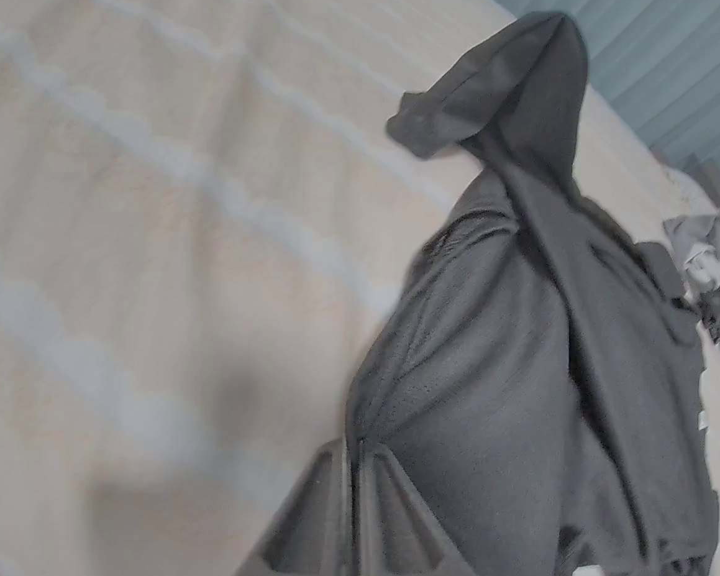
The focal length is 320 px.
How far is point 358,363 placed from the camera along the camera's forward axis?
0.105 m

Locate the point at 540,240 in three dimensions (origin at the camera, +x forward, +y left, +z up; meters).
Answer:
(0.151, -0.092, 0.024)

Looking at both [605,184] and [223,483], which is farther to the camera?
[605,184]

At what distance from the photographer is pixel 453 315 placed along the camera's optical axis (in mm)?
117

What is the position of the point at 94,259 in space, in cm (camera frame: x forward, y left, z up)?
(8.1, 8.1, 0.8)

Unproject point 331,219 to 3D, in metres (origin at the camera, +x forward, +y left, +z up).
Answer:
(0.124, 0.011, 0.027)

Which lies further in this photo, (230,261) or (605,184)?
(605,184)

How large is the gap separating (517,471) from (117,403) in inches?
4.97

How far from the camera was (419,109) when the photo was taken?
15.8 centimetres

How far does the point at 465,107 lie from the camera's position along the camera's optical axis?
0.510 feet

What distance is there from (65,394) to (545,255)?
7.77 inches

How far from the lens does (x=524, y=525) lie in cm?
9.0

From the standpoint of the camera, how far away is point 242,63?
137 millimetres

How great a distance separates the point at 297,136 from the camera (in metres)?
0.134

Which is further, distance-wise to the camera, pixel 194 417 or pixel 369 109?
pixel 369 109

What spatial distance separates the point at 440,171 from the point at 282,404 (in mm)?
145

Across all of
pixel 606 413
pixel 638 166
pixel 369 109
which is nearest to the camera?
pixel 606 413

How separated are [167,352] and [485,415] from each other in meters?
0.102

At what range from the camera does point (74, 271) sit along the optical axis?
0.077 m

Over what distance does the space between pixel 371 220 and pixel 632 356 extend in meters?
0.185

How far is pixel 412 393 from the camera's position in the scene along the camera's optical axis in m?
0.097

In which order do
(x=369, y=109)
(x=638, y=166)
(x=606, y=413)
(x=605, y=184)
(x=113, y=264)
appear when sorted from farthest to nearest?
1. (x=638, y=166)
2. (x=605, y=184)
3. (x=369, y=109)
4. (x=606, y=413)
5. (x=113, y=264)

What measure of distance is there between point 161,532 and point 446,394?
0.093 metres
